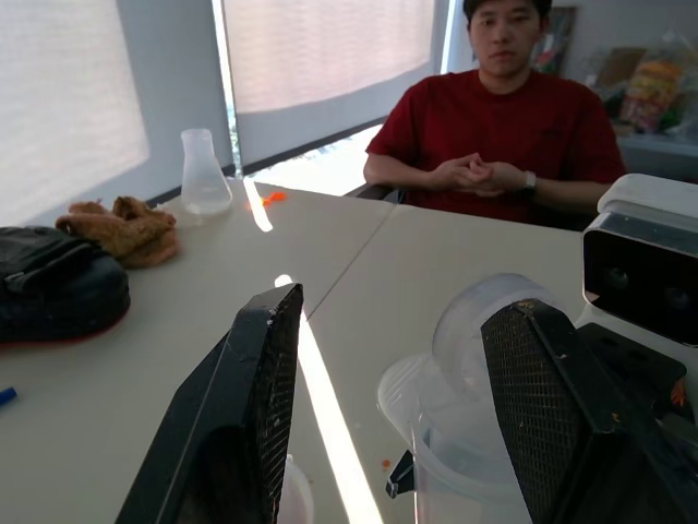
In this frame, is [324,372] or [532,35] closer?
[324,372]

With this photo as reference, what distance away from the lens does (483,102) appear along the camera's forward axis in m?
1.099

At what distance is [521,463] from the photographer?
8.3 cm

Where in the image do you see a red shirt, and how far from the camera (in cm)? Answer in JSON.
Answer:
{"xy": [513, 120], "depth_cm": 107.3}

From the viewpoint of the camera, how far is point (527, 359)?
0.080 m

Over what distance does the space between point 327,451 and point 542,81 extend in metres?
1.087

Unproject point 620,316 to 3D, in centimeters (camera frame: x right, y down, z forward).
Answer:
(10.0, 1.9, 15.8)

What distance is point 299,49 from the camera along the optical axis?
126.6 centimetres

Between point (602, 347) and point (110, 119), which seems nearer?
point (602, 347)

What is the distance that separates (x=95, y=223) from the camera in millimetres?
550

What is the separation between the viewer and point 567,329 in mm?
76

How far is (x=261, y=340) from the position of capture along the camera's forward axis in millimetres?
71

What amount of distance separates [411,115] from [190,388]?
3.938ft

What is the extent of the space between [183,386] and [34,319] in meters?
0.468

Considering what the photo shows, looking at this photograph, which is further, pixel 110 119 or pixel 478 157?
pixel 478 157

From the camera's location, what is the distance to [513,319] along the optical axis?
87 mm

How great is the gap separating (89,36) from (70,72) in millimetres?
77

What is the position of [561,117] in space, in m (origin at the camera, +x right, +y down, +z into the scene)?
(0.516, -0.355, 1.041)
